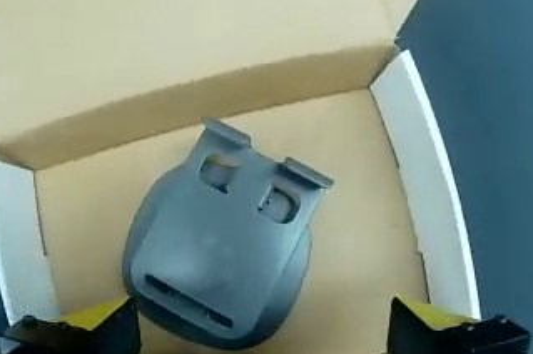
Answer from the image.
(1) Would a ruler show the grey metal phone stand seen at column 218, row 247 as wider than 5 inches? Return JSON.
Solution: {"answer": false}
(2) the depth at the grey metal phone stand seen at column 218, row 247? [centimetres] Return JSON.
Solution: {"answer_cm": 14.8}
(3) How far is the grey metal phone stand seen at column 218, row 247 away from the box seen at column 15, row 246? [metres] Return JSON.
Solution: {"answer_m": 0.097}
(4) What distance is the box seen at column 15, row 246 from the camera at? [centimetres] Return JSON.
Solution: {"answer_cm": 13.3}
